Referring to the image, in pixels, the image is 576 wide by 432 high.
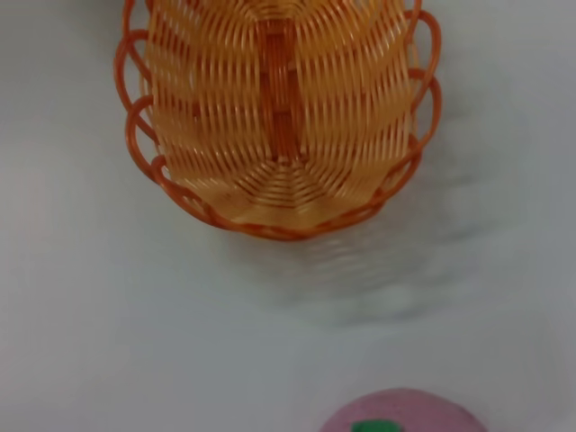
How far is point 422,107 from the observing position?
255 millimetres

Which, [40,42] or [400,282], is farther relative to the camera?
[40,42]

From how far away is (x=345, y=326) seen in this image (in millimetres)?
218

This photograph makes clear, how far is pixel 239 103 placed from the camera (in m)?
0.247

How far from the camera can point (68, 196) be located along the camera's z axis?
0.789ft

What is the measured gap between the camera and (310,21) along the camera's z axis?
260 millimetres

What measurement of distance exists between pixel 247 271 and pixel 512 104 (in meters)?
0.145

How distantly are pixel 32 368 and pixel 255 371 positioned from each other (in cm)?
8.6

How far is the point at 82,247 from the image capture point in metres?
0.232

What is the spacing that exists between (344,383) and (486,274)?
0.242ft

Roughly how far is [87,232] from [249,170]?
0.243 ft

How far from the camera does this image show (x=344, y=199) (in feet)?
0.713

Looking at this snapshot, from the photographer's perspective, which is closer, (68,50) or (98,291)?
(98,291)

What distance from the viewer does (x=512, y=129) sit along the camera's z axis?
0.250 metres

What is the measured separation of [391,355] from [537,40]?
171mm

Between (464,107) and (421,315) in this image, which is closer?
(421,315)

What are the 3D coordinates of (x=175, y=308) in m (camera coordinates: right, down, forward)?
(-0.048, 0.037, 0.221)

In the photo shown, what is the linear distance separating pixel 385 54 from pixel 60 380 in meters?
0.187

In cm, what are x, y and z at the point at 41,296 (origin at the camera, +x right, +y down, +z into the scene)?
(-10.3, 3.2, 22.4)

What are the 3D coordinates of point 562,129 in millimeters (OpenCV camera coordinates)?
(122, -40, 249)

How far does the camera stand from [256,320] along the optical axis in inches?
8.62
